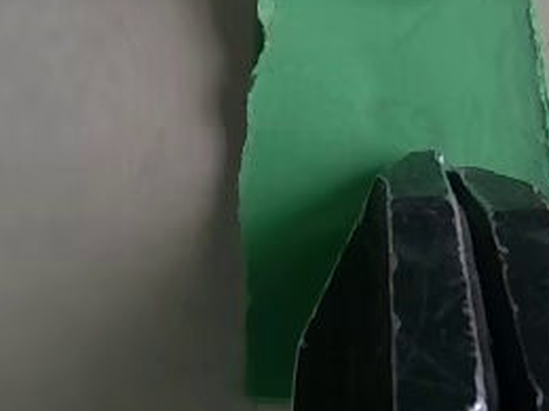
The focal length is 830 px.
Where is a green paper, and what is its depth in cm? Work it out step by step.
Location: (400, 49)
Endpoints: (264, 42), (537, 42)
Size in the image = 537 - 264 = 273 px
True size ≈ 3.8 cm
Distance = focal length × true size / size in the image = 830 × 3.8 / 273 = 11.6 cm
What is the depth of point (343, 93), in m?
0.112
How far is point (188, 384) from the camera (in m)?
0.096
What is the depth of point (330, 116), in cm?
11.0
